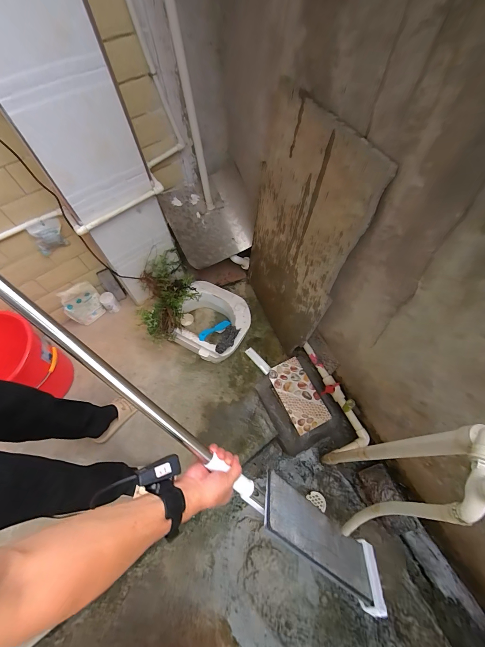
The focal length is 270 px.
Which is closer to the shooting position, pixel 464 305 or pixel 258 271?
pixel 464 305

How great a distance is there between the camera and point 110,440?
1.09m

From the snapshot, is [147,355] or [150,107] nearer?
[150,107]

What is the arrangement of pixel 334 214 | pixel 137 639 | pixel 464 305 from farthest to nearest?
pixel 137 639 → pixel 334 214 → pixel 464 305

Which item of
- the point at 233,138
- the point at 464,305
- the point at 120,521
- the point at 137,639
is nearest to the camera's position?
the point at 120,521

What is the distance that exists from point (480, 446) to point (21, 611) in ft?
1.69

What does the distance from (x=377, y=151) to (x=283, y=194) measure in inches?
14.64

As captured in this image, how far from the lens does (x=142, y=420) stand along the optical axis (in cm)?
115.5

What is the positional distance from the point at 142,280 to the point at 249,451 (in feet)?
2.99

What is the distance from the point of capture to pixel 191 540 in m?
1.01

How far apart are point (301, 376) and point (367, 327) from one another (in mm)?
435

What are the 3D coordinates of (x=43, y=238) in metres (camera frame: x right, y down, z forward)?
(-0.791, -0.337, 1.057)

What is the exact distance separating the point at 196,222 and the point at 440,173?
1.02 meters

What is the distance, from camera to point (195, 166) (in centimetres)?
124.6

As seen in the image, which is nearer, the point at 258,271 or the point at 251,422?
the point at 251,422

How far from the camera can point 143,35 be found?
2.868ft

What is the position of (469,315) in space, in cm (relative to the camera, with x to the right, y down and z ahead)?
(43.7, -1.5, 51.4)

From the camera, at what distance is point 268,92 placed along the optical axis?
0.82 metres

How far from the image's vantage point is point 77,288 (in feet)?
4.21

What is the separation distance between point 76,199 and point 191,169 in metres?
0.55

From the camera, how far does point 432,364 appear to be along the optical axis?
64.6cm

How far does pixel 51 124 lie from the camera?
0.81 metres

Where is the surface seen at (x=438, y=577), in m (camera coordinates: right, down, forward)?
(0.657, 0.851, 0.892)
